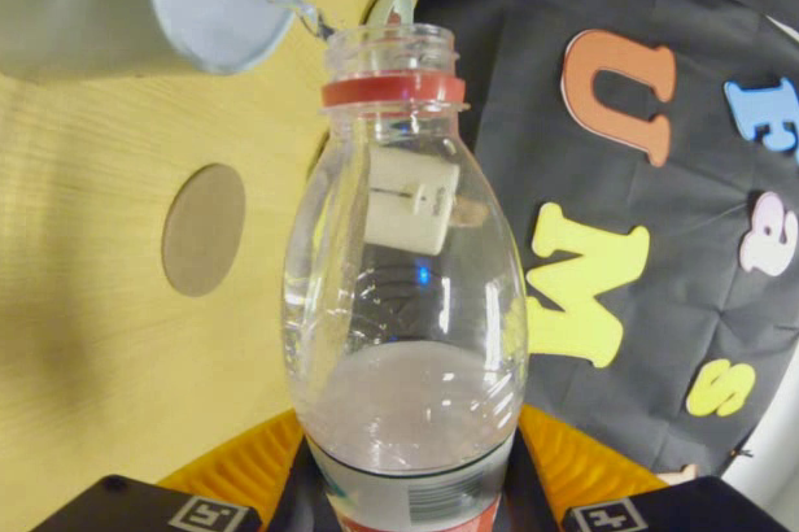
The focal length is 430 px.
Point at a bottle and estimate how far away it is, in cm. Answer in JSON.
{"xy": [402, 266], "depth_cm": 8.8}
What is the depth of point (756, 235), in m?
0.862
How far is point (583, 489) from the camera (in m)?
0.081
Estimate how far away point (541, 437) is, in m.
0.110
